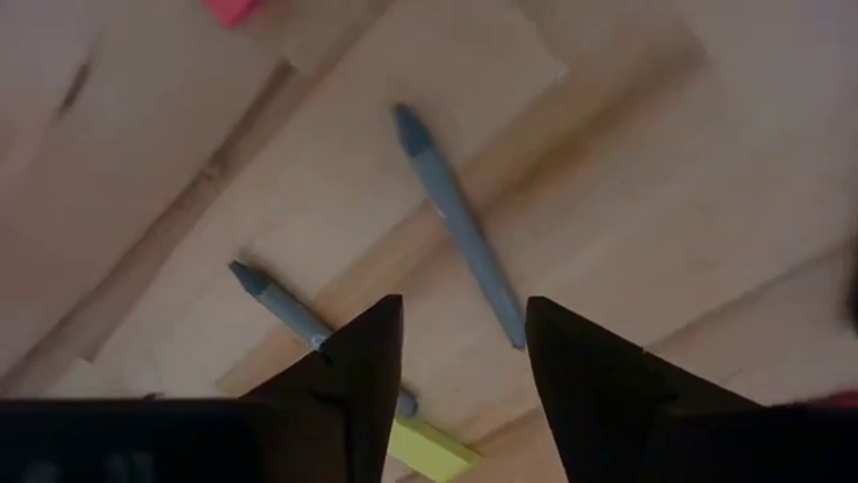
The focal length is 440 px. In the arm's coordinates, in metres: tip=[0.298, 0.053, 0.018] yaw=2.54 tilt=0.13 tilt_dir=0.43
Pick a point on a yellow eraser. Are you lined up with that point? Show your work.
Yellow eraser: pixel (436, 450)
Going straight down, the gripper lands at: (470, 259)
Gap right in the picture: about -0.011 m
Gap up in the picture: about -0.091 m
Picture right, in the arm's axes = (cos(yaw), sin(yaw)) = (cos(2.54), sin(2.54)) = (-0.824, 0.566)
Picture up, in the arm's axes = (-sin(yaw), cos(yaw)) = (-0.566, -0.824)
Move = gap right * picture right + gap up * picture up = -0.011 * (-0.824, 0.566) + (-0.091) * (-0.566, -0.824) = (0.061, 0.069) m
Goal = tip + move = (0.298, 0.053) + (0.061, 0.069) = (0.359, 0.122) m
Length of the move = sqrt(0.061^2 + 0.069^2) = 0.092 m
Lined up (within 0.02 m)? 0.092 >= 0.02, so no
